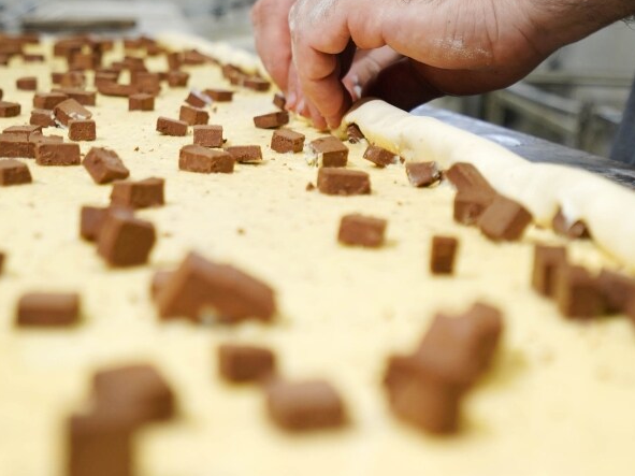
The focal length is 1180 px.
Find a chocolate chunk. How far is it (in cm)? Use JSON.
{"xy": [215, 293], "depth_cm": 26.3}
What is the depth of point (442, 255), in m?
0.30
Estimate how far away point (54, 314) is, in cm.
25.9
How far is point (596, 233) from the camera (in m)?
0.32
